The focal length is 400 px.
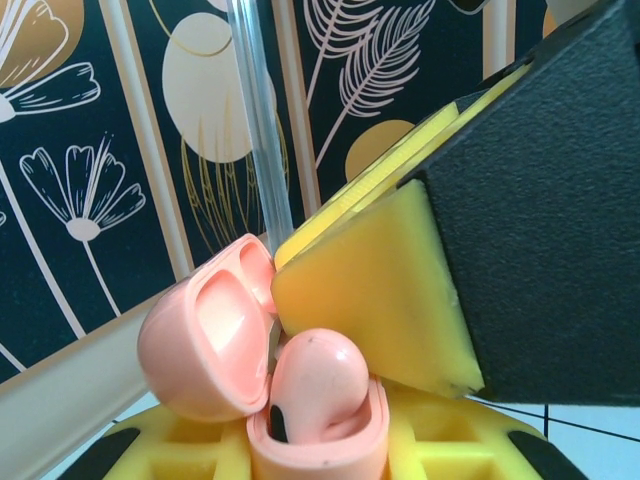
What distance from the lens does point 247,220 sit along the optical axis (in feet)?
2.608

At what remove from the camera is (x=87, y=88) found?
506 mm

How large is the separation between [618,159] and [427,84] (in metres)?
0.635

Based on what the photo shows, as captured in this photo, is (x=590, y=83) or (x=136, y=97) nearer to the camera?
(x=590, y=83)

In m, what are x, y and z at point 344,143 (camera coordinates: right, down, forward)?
(0.049, -0.183, 0.733)

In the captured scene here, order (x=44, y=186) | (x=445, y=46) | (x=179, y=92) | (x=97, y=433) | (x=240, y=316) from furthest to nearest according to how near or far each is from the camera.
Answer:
(x=179, y=92) → (x=445, y=46) → (x=97, y=433) → (x=44, y=186) → (x=240, y=316)

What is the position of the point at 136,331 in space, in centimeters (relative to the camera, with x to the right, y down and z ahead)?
(-27.1, 13.3, 58.8)

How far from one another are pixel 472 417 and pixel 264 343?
3.8 cm

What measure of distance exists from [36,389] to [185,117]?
0.437 m

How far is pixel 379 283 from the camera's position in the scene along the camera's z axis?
0.062 meters

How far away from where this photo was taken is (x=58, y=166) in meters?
0.482

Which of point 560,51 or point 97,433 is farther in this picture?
point 97,433

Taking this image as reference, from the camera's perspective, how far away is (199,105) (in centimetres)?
66.9

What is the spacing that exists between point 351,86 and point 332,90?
37 millimetres

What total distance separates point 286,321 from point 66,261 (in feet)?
1.712

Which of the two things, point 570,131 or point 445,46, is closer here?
point 570,131

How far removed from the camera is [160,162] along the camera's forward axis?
0.608m

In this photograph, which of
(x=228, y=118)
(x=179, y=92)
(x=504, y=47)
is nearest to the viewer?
(x=504, y=47)

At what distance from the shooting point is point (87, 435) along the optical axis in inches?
19.95

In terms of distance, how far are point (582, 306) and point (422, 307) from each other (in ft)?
0.074

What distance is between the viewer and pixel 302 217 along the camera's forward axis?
2.753ft

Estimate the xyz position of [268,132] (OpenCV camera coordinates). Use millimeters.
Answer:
(-98, -218, 784)

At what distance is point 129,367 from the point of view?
22.86 inches
